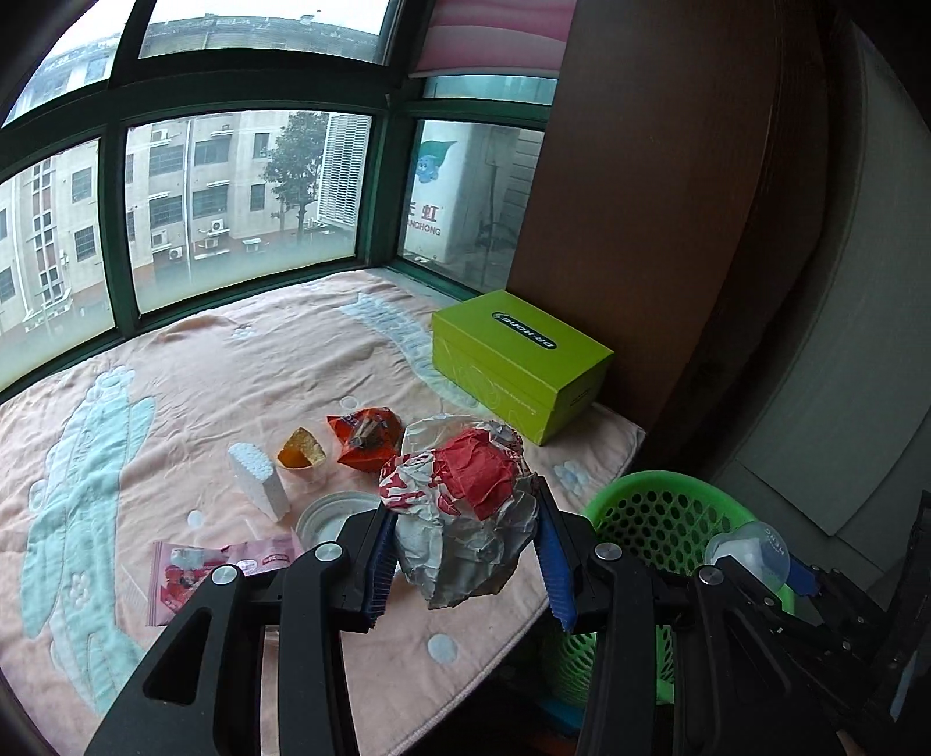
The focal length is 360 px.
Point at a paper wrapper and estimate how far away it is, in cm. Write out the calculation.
Location: (457, 487)
Edge pixels: (397, 524), (529, 486)
Apparent size = sqrt((529 - 397)^2 + (524 - 486)^2) = 137 px
Physical size ≈ 3.8 cm
Distance from the camera = focal length * physical size / apparent size = 360 * 3.8 / 137 = 10.0 cm
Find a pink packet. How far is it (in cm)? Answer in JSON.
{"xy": [179, 568], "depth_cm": 17.1}
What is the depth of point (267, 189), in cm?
57.1
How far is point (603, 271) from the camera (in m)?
0.439
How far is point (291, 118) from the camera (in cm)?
50.2
